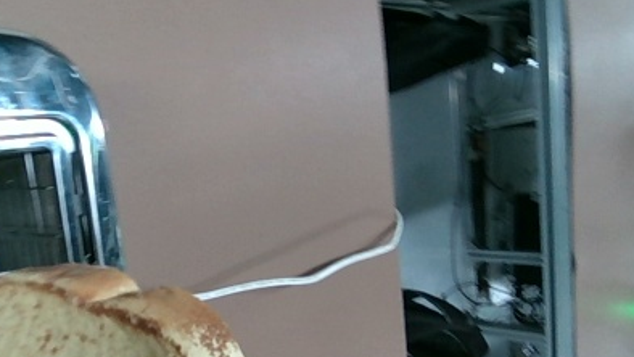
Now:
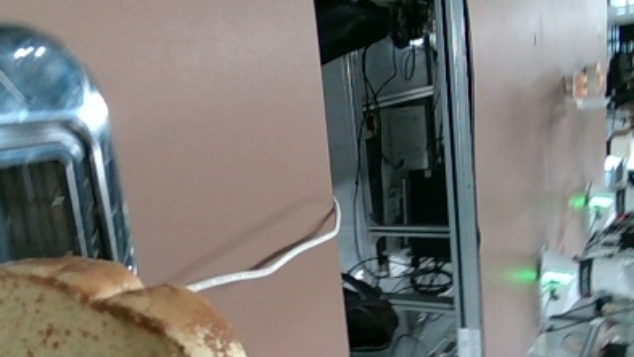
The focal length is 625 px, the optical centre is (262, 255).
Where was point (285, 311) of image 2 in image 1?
[335, 321]
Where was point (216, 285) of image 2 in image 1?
[255, 289]
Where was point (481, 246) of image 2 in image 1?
[578, 275]
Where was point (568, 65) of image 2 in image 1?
out of view
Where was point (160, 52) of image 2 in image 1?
[211, 65]
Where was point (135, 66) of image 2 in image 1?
[185, 78]
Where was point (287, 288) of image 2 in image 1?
[338, 299]
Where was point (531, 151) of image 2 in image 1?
out of view
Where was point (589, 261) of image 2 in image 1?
out of view
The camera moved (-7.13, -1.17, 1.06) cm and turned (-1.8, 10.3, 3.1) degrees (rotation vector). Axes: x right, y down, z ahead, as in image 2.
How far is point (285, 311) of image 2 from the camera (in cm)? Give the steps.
In image 1: (335, 321)
Lens distortion: small
With the camera's turn undone = (335, 321) rotated by (1.8, -10.3, -3.1) degrees = (225, 300)
Shift in x = 225 - 285 = -60 px
Pixels from centre = 225 - 262 = -37 px
Depth = (focal length * move right - pixels from centre * move ahead) / shift = (625 * (-7.13) - (-37) * 1.06) / (-60) = (-4456.25 - (-39.22)) / (-60) = -4417.03 / (-60) = 73.6 cm
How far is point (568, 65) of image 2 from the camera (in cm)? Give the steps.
In image 1: out of view, so can't triangulate
Depth ~ 221.8 cm
